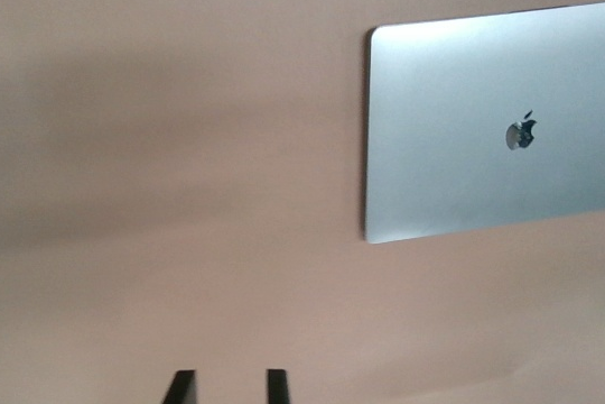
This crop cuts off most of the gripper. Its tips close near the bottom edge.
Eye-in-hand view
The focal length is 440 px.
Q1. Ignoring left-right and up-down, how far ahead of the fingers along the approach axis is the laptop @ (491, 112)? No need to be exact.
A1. Around 10 inches

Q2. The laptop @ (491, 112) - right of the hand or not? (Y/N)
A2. Y

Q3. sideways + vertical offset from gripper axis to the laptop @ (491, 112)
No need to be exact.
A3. Right 9 inches / up 6 inches

